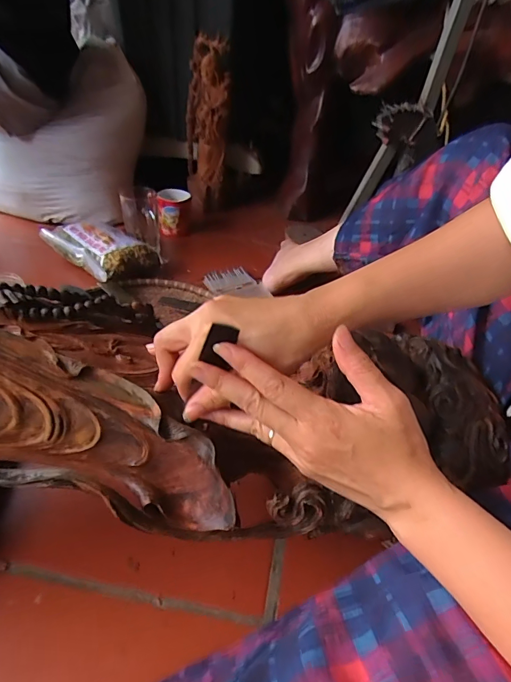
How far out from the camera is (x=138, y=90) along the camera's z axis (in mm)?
979

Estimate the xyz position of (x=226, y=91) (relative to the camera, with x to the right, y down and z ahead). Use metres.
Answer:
(-0.065, -0.563, 0.958)

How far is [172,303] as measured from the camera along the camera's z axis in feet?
2.572

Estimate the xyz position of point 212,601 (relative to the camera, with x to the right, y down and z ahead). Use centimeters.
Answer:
(-4.3, 26.0, 40.0)

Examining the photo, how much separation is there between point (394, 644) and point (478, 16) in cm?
101.1

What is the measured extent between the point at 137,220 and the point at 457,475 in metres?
0.832

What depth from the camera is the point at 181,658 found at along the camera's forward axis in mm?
360

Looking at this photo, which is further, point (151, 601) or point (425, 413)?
point (151, 601)

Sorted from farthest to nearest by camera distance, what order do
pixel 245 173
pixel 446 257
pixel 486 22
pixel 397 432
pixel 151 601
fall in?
1. pixel 245 173
2. pixel 486 22
3. pixel 151 601
4. pixel 446 257
5. pixel 397 432

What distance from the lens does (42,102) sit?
890mm

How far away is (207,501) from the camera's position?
0.320 metres

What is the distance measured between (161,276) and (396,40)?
0.665 m

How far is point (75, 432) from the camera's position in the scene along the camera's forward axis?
0.310 metres

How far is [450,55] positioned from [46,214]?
885mm

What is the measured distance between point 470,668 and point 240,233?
95.1cm

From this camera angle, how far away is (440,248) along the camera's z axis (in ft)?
1.015

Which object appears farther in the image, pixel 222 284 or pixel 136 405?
pixel 222 284

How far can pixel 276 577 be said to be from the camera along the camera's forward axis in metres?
0.421

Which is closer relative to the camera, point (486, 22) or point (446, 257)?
point (446, 257)

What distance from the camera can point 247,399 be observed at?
271 millimetres

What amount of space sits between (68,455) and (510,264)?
1.204 feet

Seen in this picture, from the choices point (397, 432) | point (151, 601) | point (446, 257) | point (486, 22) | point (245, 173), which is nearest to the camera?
point (397, 432)

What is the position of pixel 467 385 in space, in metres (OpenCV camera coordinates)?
(0.190, 0.040, 0.363)
